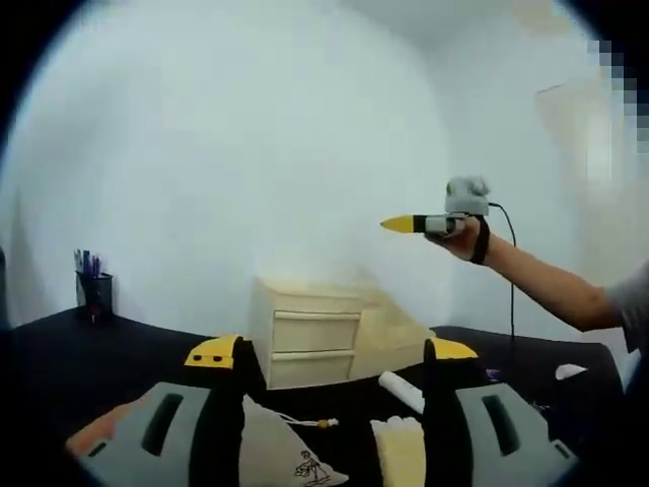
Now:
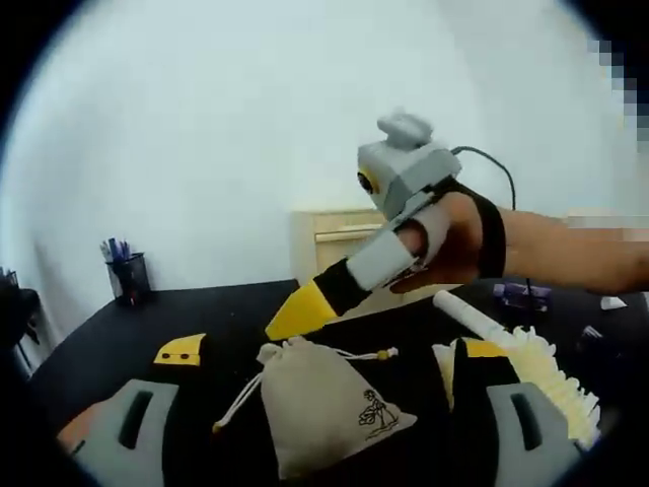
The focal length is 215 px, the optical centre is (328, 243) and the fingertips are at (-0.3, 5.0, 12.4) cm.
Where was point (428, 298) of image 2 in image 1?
[374, 377]
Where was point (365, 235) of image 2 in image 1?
[320, 318]
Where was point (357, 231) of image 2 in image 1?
[313, 314]
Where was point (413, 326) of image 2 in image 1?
[355, 401]
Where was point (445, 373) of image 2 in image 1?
[379, 445]
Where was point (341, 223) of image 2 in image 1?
[300, 305]
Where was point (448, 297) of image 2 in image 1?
[394, 379]
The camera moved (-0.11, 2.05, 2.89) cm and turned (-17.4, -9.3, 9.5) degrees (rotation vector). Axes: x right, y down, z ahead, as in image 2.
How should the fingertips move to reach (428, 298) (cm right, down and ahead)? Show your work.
Match in image 1: (374, 377)
Lens distortion: too large to triangulate
Estimated depth ≈ 31.8 cm
Right of the camera ≈ 16.4 cm
Down from the camera ≈ 9.2 cm
From the fingertips = (right, down, depth) - fingertips = (16.4, 9.2, 31.8) - (-0.3, 5.0, 12.4) = (16.7, 4.2, 19.4) cm
Would closing now pinch that exact spot? no
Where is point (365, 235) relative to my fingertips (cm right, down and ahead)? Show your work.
Match in image 1: (320, 318)
Lens distortion: too large to triangulate
Estimated depth ≈ 26.6 cm
Right of the camera = (x - centre x) × depth / focal length = (365 - 328) × 26.6 / 215 = 4.6 cm
Down from the camera = (y - centre y) × depth / focal length = (235 - 243) × 26.6 / 215 = -1.0 cm
From the fingertips = (right, down, depth) - fingertips = (4.6, -1.0, 26.6) - (-0.3, 5.0, 12.4) = (4.9, -6.0, 14.2) cm
Would closing now pinch that exact spot? no
